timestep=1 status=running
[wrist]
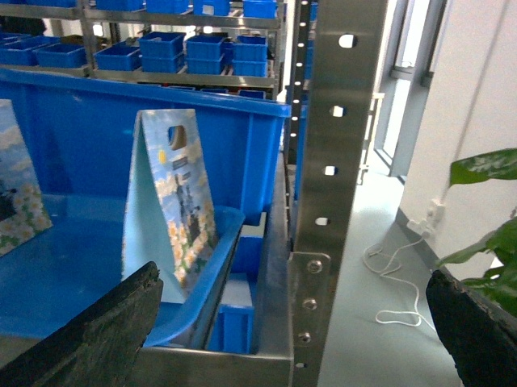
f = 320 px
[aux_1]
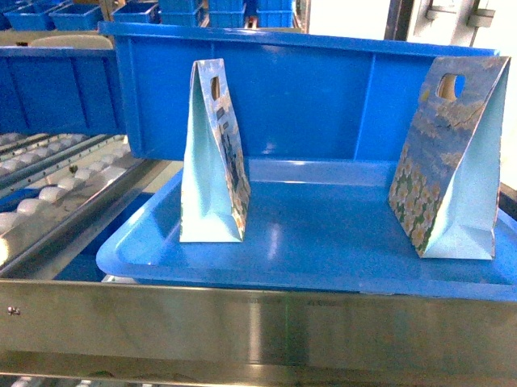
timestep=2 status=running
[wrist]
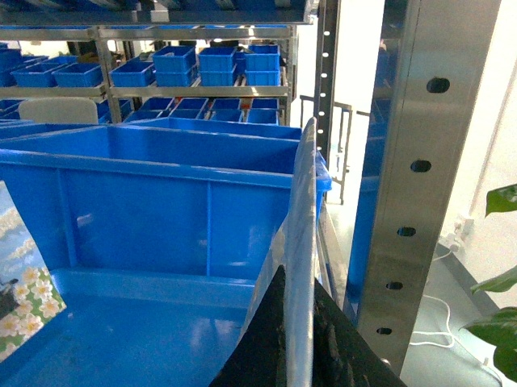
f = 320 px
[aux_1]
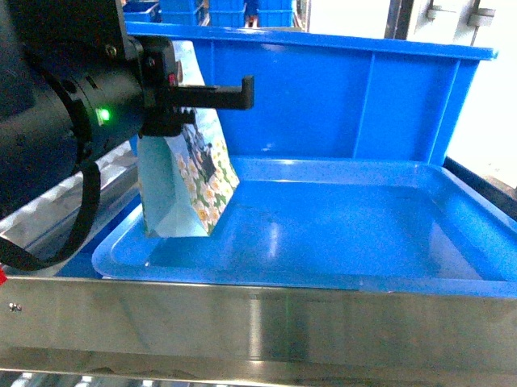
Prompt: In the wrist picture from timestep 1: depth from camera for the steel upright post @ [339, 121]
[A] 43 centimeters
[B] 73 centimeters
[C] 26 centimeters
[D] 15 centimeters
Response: [C] 26 centimeters

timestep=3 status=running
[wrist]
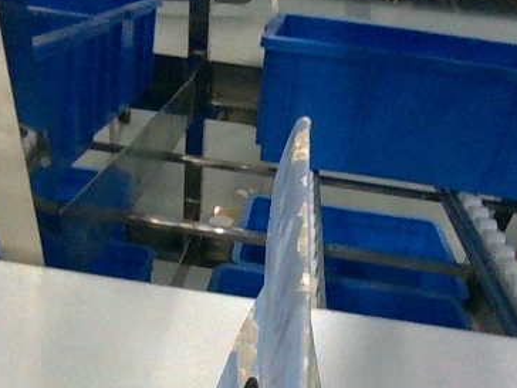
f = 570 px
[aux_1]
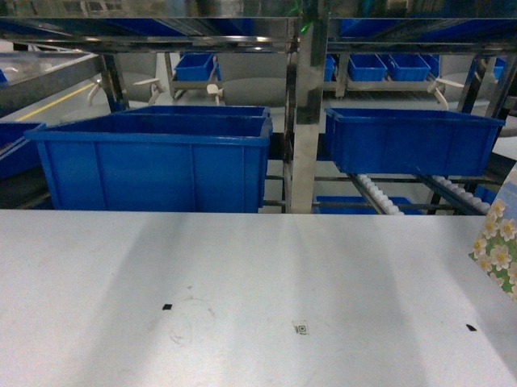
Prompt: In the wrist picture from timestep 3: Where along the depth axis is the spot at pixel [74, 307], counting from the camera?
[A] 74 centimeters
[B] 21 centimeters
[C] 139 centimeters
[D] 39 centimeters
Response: [D] 39 centimeters

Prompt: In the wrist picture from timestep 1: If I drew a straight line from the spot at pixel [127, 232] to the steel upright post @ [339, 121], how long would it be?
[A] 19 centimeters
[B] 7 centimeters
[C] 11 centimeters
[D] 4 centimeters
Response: [A] 19 centimeters

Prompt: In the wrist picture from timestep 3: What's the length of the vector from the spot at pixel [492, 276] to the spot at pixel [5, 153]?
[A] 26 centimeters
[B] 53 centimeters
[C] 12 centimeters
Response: [B] 53 centimeters

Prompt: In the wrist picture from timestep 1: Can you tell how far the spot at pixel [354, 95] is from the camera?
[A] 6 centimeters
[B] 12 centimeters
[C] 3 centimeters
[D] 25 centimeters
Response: [D] 25 centimeters

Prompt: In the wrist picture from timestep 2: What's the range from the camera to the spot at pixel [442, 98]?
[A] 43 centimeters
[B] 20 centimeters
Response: [B] 20 centimeters

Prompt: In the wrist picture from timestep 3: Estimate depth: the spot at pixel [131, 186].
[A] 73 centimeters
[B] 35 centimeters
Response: [A] 73 centimeters

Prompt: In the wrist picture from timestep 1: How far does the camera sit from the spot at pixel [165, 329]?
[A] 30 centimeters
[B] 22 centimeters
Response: [B] 22 centimeters

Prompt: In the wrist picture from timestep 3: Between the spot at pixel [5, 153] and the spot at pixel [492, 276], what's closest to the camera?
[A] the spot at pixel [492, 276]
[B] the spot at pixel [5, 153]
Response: [B] the spot at pixel [5, 153]

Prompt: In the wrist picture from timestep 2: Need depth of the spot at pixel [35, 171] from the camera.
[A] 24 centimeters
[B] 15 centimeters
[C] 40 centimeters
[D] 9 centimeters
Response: [C] 40 centimeters

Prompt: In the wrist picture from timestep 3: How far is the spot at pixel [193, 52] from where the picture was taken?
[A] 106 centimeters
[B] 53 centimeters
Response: [A] 106 centimeters

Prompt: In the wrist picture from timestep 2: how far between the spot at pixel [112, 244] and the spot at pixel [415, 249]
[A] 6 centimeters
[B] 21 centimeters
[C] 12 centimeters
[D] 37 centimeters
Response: [D] 37 centimeters

